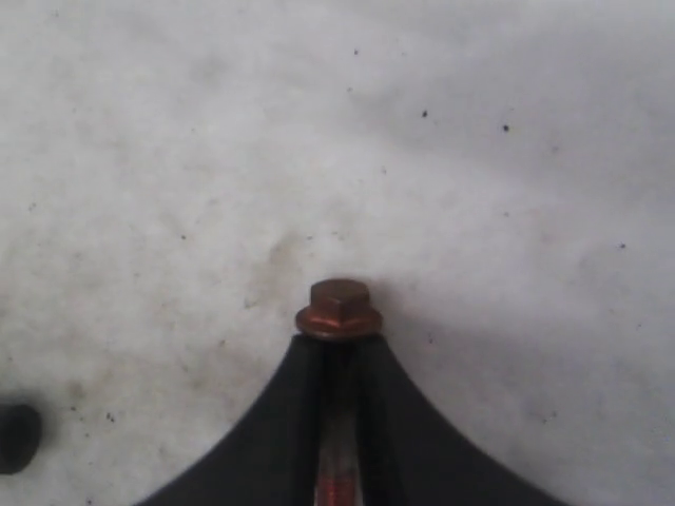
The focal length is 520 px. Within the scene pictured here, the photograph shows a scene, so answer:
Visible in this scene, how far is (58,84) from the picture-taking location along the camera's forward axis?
130mm

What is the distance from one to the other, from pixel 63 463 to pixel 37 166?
82 millimetres

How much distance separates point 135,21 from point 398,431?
0.110 m

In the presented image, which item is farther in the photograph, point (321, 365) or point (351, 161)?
point (351, 161)

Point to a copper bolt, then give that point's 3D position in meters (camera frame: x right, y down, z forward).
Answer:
(338, 308), at (0.000, 0.017, 0.111)

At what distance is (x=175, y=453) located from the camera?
0.140 metres

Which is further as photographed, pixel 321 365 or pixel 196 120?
pixel 196 120

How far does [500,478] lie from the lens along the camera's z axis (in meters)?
0.065

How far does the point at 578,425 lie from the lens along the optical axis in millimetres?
126

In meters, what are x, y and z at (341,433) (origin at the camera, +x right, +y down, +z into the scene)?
(0.001, 0.047, 0.120)

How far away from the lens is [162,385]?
13.8 cm

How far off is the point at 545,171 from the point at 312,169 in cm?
5.4

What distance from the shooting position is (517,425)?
5.05 inches

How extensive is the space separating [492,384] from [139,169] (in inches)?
4.04

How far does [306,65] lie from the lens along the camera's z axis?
0.403 feet

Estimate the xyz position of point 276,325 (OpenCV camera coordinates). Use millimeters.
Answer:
(-16, 25, 132)

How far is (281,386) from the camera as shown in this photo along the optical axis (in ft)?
0.300
